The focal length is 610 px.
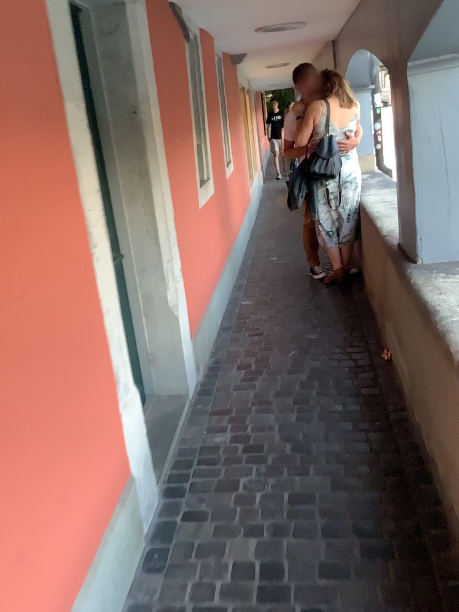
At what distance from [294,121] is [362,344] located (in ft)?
6.54

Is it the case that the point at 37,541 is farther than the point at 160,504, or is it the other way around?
the point at 160,504

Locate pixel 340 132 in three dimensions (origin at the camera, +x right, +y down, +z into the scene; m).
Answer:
(0.87, -1.36, 4.80)

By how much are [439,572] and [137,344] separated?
1.73 m

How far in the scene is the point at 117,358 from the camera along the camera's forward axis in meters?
2.04

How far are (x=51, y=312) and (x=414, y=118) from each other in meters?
1.87

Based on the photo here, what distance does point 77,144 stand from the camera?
1770 mm

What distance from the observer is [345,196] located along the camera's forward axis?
15.7 ft

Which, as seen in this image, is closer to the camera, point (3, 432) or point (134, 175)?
point (3, 432)

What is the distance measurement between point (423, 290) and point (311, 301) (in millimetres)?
2114

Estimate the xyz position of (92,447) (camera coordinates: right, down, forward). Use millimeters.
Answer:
(-389, 398, 1716)

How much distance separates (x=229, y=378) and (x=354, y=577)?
1620 mm

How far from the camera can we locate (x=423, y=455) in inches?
89.7

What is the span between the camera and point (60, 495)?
1.48 m

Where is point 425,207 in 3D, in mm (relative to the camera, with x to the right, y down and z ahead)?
(874, -440, 2732)

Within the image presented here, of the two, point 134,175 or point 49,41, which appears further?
point 134,175

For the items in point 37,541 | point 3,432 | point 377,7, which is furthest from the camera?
point 377,7

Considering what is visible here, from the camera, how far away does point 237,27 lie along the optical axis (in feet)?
14.3

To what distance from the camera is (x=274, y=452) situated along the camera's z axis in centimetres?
256

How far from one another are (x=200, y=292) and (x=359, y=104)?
6.85 feet

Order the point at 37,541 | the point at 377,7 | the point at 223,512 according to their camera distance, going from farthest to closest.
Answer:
the point at 377,7 > the point at 223,512 > the point at 37,541

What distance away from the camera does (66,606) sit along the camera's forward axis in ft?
4.78

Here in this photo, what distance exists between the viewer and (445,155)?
264 centimetres
